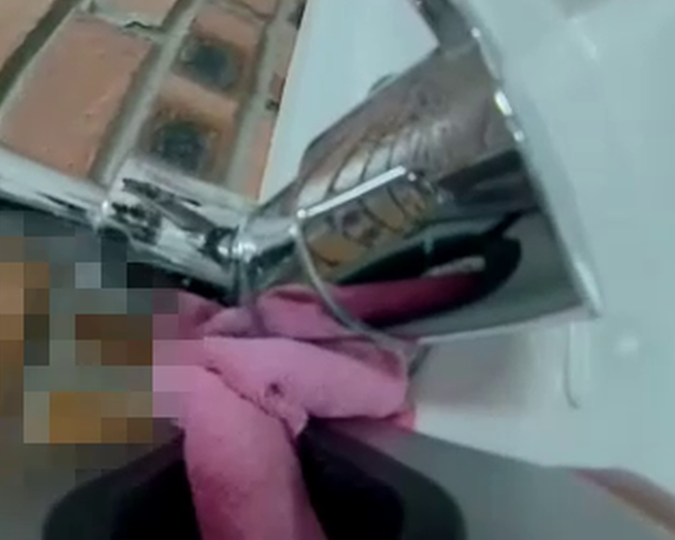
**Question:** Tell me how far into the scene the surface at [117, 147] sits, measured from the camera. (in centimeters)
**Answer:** about 12.0 cm

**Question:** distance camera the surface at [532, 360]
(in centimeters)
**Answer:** about 9.5 cm

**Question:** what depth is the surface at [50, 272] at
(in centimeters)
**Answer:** about 10.5 cm

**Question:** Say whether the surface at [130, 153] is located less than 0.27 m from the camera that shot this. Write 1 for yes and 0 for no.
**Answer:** 1

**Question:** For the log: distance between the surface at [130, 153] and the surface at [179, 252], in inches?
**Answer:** about 3.3 in

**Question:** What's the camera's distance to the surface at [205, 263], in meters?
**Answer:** about 0.082 m

